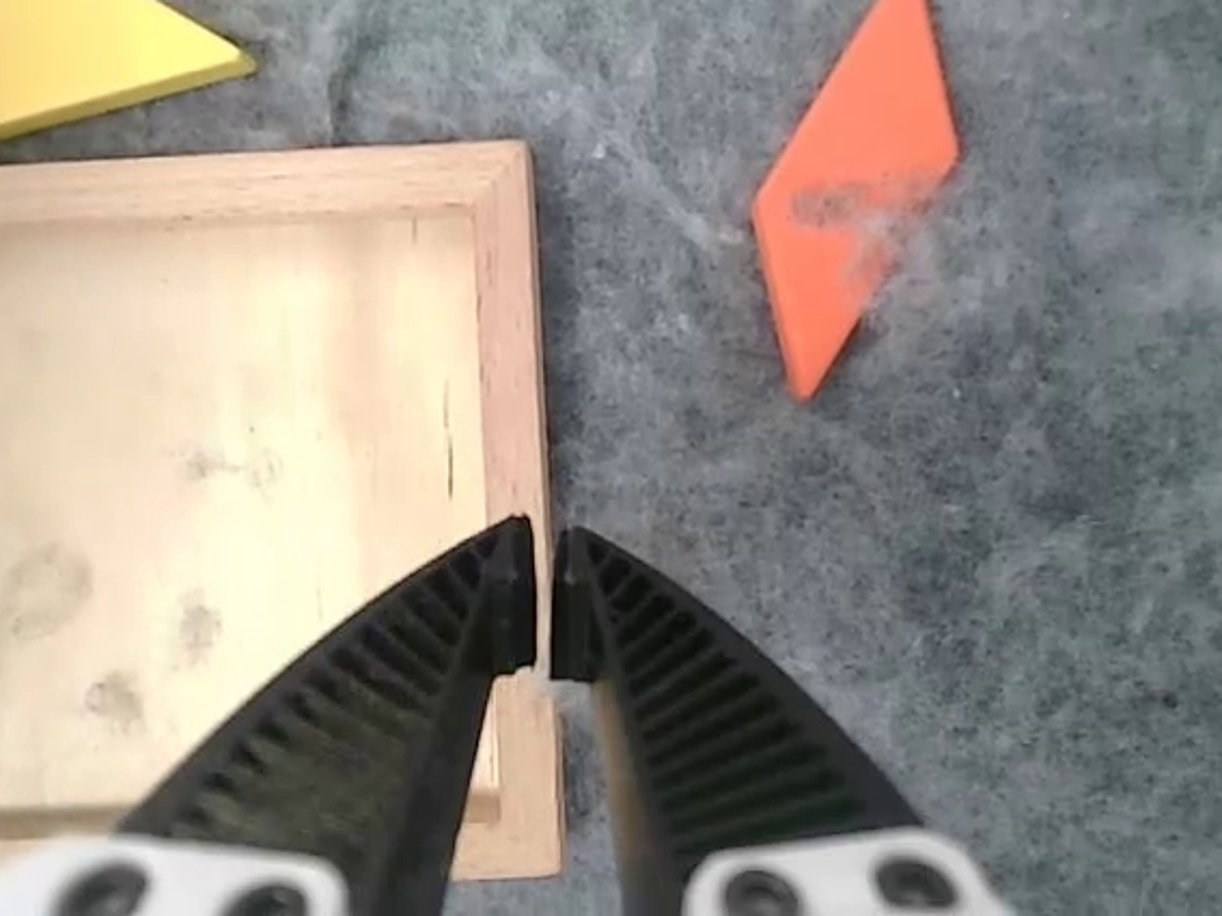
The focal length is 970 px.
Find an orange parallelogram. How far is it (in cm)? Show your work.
Pixel: (854, 173)
Endpoints: (791, 138), (914, 213)
Size in the image = sqrt((914 - 791)**2 + (213 - 138)**2) = 144 px
True size ~ 2.5 cm
Depth = focal length * true size / size in the image = 970 * 2.5 / 144 = 16.8 cm
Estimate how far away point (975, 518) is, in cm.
17.1
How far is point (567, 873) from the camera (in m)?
0.173
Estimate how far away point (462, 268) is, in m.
0.170
